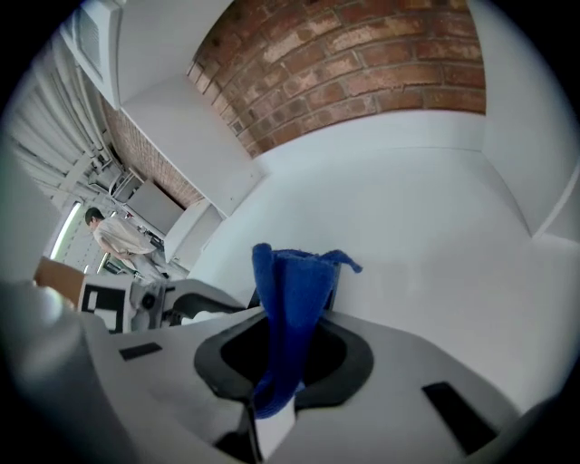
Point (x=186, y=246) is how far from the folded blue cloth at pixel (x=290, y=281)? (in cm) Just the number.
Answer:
101.9
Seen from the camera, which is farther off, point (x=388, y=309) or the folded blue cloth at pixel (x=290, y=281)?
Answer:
point (x=388, y=309)
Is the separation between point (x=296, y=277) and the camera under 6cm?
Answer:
No
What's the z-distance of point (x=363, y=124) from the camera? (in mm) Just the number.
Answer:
236
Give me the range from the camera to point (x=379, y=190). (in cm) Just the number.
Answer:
19.8
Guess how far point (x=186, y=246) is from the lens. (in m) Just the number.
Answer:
0.809
